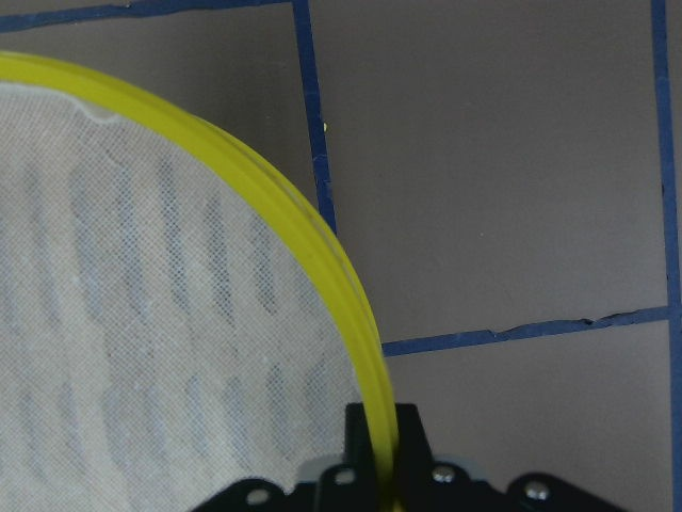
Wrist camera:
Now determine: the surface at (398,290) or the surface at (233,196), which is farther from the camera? the surface at (398,290)
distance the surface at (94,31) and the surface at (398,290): 25.4 cm
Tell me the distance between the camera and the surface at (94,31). 30.7 cm
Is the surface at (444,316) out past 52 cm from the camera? no
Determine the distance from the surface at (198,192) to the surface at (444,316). 23.2 cm
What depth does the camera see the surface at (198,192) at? 14.9 cm
